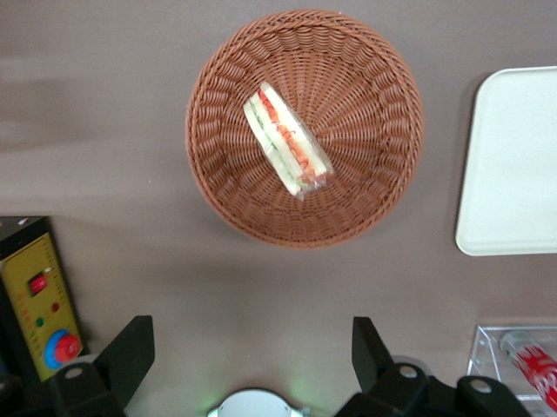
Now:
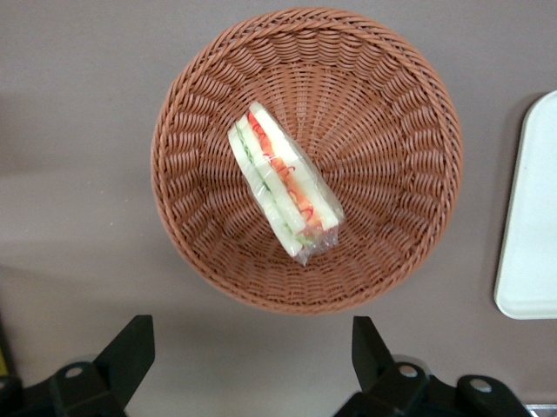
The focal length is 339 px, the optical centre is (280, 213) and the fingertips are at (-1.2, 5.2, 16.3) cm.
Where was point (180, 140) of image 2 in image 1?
[207, 112]
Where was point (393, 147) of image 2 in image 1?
[373, 116]
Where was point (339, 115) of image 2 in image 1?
[330, 91]
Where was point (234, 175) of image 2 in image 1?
[248, 140]
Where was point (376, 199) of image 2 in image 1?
[359, 158]
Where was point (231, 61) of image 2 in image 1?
[246, 50]
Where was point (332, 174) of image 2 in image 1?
[325, 138]
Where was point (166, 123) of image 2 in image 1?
[197, 99]
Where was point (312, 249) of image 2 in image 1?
[308, 190]
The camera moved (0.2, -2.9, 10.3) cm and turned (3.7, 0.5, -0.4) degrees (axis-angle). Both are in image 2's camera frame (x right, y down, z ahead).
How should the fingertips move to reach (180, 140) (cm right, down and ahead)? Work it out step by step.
Match in image 1: (207, 112)
Lens distortion: small
With the camera's turn undone = (207, 112) rotated by (-3.7, -0.5, 0.4) degrees = (206, 135)
Parallax in x = 206 − 180 = 26 px
Pixels from centre = 206 − 280 = -74 px
Depth = (focal length × move right − pixels from centre × move ahead) / parallax = (339 × 0.2 − (-74) × 10.3) / 26 = (67.8 − (-762.2)) / 26 = 830 / 26 = 31.9 cm
Right of the camera = (x − centre x) × depth / focal length = (180 − 280) × 31.9 / 339 = -9.4 cm
Down from the camera = (y − centre y) × depth / focal length = (140 − 213) × 31.9 / 339 = -6.9 cm
From the fingertips = (right, down, depth) − fingertips = (-9.4, -6.9, 31.9) − (-1.2, 5.2, 16.3) = (-8.2, -12.1, 15.6) cm
Between the fingers? no
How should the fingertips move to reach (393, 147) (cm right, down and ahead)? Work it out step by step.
Match in image 1: (373, 116)
Lens distortion: small
With the camera's turn undone = (373, 116) rotated by (-3.7, -0.5, 0.4) degrees = (369, 140)
Parallax in x = 369 − 393 = -24 px
Pixels from centre = 369 − 280 = 89 px
Depth = (focal length × move right − pixels from centre × move ahead) / parallax = (339 × 0.2 − 89 × 10.3) / (-24) = (67.8 − 916.7) / (-24) = -848.9 / (-24) = 35.4 cm
Right of the camera = (x − centre x) × depth / focal length = (393 − 280) × 35.4 / 339 = 11.8 cm
Down from the camera = (y − centre y) × depth / focal length = (147 − 213) × 35.4 / 339 = -6.9 cm
From the fingertips = (right, down, depth) − fingertips = (11.8, -6.9, 35.4) − (-1.2, 5.2, 16.3) = (13.0, -12.1, 19.1) cm
Between the fingers? no
